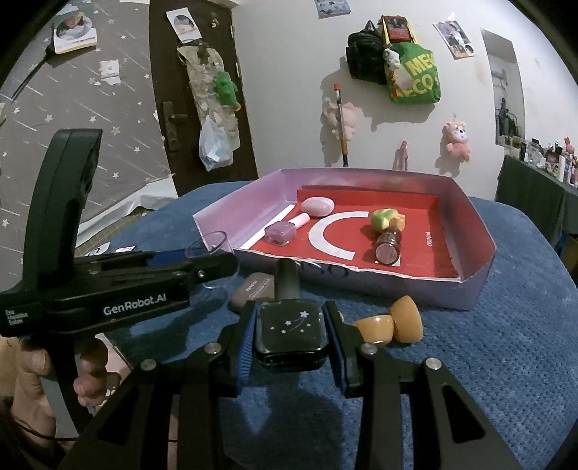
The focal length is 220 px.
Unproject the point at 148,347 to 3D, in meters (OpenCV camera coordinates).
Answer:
(-0.142, 0.097, 0.175)

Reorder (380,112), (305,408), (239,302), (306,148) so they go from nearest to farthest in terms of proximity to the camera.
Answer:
(305,408)
(239,302)
(380,112)
(306,148)

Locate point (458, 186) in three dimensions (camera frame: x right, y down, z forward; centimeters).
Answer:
(23.5, -9.0, 23.4)

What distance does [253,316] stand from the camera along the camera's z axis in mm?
105

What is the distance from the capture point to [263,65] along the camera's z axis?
44.42 inches

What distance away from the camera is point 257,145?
4.975 ft

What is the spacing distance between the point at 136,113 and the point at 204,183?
568 mm

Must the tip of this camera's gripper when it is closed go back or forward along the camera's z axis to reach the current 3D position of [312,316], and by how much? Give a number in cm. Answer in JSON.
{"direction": "back", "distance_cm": 2.4}

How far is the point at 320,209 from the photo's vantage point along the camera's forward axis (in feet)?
1.129

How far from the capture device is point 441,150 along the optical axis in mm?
1057

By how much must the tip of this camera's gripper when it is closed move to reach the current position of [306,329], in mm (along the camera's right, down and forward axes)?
(7, 0, -30)

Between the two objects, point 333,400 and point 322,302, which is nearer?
point 333,400

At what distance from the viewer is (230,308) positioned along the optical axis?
0.686 ft

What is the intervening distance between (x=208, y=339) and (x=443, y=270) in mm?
249

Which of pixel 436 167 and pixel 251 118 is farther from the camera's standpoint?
pixel 251 118

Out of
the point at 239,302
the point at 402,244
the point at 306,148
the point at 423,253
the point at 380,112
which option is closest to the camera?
the point at 239,302

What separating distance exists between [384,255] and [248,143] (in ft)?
5.001

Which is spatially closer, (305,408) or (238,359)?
(238,359)

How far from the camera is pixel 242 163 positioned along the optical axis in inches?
56.46

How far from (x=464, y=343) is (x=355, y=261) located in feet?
0.493

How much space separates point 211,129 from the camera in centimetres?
100.2

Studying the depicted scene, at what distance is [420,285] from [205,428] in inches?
6.82

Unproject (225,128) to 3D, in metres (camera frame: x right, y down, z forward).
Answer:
(-0.388, -0.740, 1.155)

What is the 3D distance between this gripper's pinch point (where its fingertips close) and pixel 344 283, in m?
0.084

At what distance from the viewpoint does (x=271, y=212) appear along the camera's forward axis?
1.321 ft

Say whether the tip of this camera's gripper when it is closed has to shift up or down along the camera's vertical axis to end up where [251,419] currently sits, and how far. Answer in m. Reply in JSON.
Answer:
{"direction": "down", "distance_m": 0.078}

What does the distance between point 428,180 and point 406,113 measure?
1.150 m
